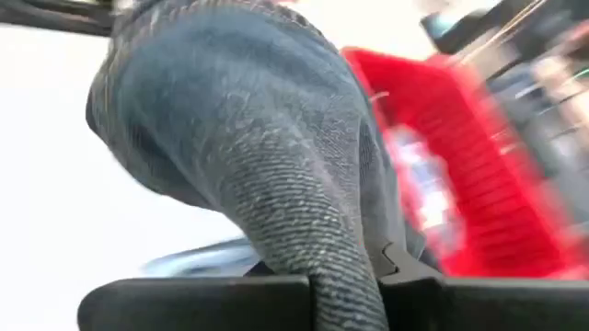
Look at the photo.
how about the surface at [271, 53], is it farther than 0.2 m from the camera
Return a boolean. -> false
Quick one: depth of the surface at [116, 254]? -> 45.6 cm.
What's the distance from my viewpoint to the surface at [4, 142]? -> Looks like 46.0 cm.
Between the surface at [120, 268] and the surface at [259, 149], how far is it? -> Close to 47.3 cm.
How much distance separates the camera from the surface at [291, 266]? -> Maybe 6.0 cm.
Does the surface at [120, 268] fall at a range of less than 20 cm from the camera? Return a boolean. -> false
